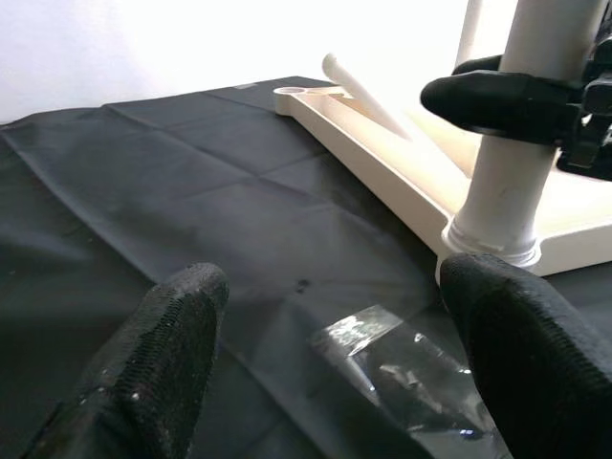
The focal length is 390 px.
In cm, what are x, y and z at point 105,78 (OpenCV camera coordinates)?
(-34.8, -25.8, 66.1)

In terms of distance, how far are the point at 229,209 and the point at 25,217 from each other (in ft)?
0.555

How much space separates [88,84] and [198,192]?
42.9 cm

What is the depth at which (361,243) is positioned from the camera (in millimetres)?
306

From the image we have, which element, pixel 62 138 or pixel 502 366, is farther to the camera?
pixel 62 138

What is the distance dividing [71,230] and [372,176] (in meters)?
0.262

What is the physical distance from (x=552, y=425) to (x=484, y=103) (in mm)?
143

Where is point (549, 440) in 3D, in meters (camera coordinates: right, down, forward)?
(0.038, 0.034, 0.063)

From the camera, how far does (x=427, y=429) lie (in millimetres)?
169

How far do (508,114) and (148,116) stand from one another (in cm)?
58.9

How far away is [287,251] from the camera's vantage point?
0.954ft

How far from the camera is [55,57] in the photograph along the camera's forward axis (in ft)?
1.975

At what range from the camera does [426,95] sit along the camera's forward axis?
7.36 inches

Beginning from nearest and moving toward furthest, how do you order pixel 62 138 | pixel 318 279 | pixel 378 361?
pixel 378 361
pixel 318 279
pixel 62 138

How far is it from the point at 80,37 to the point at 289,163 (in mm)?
445

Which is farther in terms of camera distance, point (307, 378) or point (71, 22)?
point (71, 22)

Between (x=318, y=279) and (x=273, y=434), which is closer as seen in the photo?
(x=273, y=434)

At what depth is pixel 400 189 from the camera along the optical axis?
324 millimetres

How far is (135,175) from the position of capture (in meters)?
0.408

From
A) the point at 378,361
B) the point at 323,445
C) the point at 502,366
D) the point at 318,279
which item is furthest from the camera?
the point at 318,279

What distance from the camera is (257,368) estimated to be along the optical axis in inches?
7.71

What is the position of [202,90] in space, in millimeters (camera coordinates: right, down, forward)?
(-218, -283, 789)

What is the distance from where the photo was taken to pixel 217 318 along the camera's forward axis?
0.302 ft
